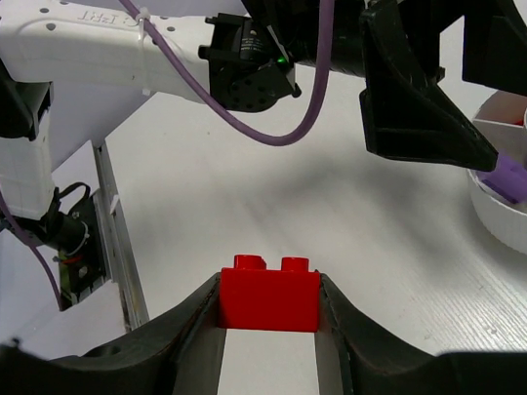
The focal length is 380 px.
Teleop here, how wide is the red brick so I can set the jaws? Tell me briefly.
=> Something like 19 mm.
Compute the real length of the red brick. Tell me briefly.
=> Probably 33 mm.
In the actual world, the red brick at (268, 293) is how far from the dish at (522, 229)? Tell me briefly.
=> Close to 246 mm.
